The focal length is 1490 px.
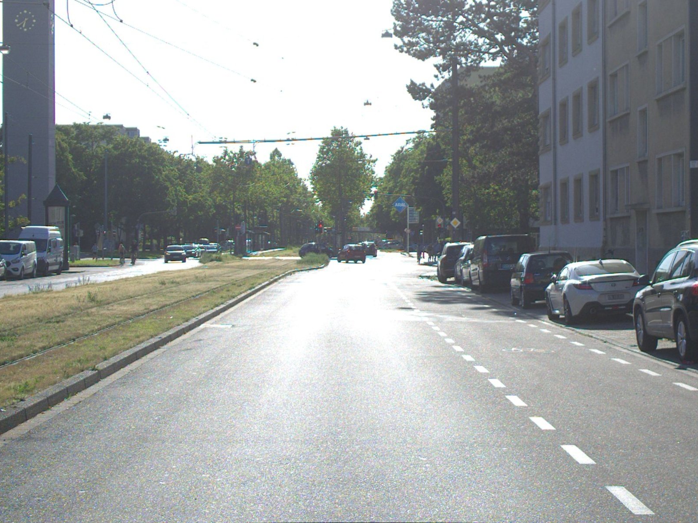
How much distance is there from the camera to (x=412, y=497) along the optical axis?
9773 mm

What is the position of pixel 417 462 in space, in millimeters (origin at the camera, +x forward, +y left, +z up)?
(11336, -516, -1513)

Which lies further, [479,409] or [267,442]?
[479,409]

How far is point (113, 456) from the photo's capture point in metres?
11.6

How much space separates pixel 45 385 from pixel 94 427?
8.79ft

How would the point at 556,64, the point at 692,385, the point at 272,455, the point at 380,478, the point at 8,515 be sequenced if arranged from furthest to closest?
the point at 556,64
the point at 692,385
the point at 272,455
the point at 380,478
the point at 8,515

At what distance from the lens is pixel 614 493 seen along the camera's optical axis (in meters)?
9.89

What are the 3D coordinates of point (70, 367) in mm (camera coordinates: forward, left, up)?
(18498, 3448, -1296)

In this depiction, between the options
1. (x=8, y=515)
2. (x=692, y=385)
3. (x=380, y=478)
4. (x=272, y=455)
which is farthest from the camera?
(x=692, y=385)

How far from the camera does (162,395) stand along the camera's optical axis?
16.4 meters

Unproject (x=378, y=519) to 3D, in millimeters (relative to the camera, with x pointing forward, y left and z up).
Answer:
(8950, -177, -1537)

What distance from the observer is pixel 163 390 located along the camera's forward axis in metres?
17.0

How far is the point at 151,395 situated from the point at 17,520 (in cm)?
760

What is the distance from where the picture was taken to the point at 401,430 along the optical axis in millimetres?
13396

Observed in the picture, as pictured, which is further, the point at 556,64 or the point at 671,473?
the point at 556,64

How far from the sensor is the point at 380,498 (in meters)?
9.64

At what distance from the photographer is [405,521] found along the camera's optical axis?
881 centimetres

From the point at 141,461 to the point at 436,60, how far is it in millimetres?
68957

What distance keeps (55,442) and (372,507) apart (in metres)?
4.15

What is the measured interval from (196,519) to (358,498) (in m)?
1.21

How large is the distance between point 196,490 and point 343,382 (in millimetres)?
7997

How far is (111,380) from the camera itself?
56.1 feet

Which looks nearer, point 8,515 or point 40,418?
point 8,515
